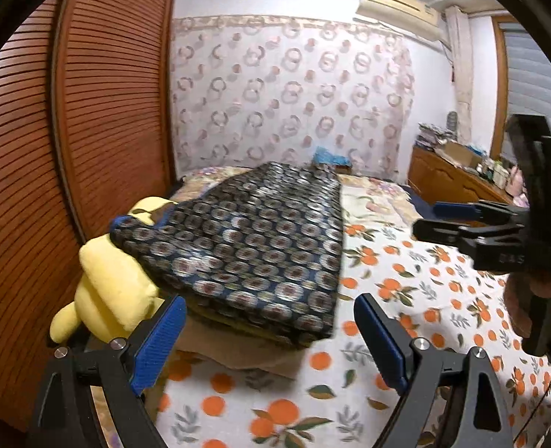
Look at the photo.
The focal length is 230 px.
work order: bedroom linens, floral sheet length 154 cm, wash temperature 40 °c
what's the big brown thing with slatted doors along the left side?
a wooden wardrobe

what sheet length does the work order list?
the work order lists a sheet length of 154 cm.

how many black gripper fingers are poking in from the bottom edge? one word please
two

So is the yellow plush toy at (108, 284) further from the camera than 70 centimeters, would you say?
No

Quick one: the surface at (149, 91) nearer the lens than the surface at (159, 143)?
Yes

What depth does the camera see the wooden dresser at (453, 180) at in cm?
134.0

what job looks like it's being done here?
folding or spreading a dark patterned cloth

